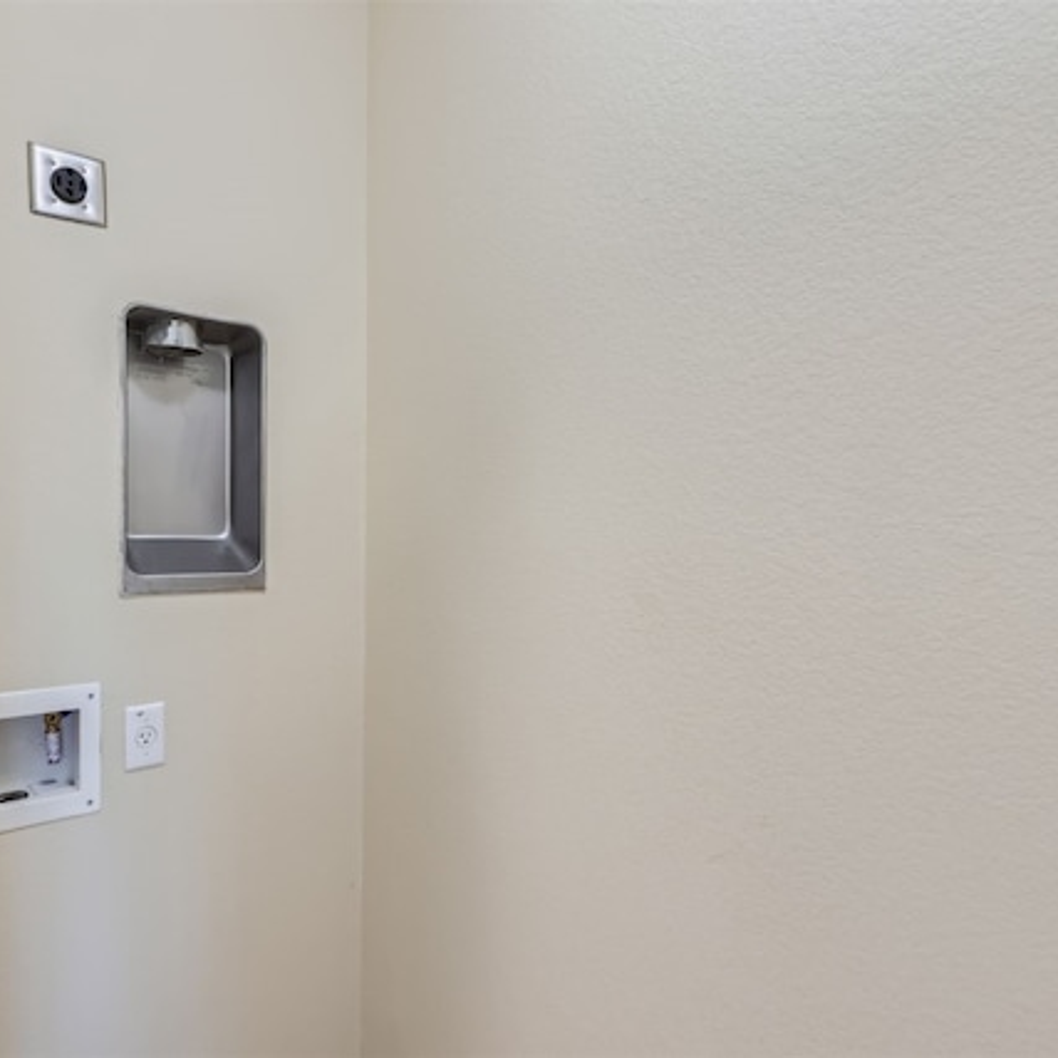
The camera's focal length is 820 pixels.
the recessed dryer vent box at (192, 454) overall length:
0.5m
the white washer box at (6, 761) distance from lens:
1.3m
sensor-to-recessed dryer vent box at (192, 454) distance:
1.4m
